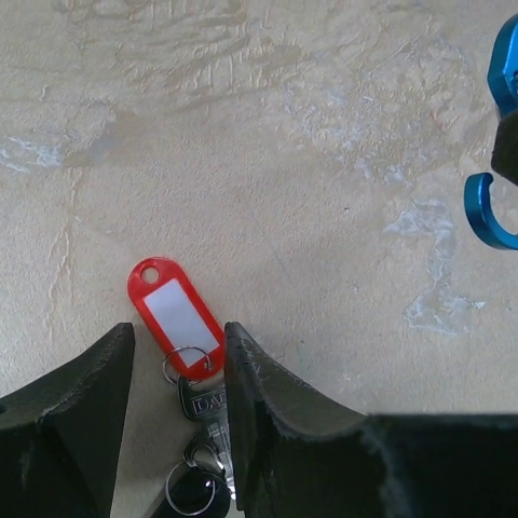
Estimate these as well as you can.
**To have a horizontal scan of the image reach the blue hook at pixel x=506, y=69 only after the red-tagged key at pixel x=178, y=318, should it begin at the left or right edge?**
Left

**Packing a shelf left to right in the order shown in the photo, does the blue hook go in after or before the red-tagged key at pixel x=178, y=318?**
After

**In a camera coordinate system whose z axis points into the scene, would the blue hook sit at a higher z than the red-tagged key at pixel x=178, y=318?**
No

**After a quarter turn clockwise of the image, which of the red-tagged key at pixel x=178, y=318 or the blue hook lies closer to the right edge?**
The blue hook

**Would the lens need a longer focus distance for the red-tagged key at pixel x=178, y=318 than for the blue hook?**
Yes

